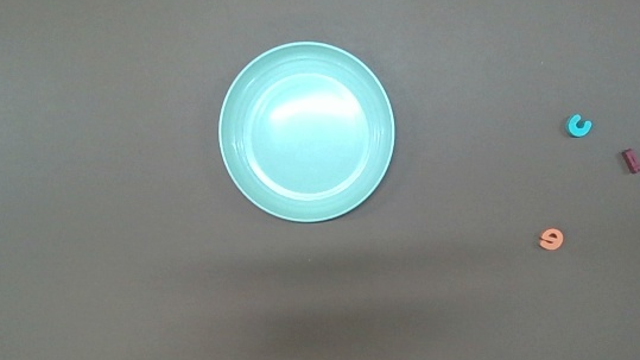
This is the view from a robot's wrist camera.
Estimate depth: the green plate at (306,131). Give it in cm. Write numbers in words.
fifty-three centimetres
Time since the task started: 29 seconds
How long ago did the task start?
The task started 29 seconds ago.
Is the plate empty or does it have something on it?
It is empty.
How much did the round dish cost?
The photo doesn't show what it cost, so I can't tell.
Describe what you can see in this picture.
A round, pale turquoise plate sits on a plain grey-brown surface. Off to the right are a few small pieces: a blue one shaped like a letter, an orange one shaped like a letter, and a dark red one partly cut off by the edge of the photo.
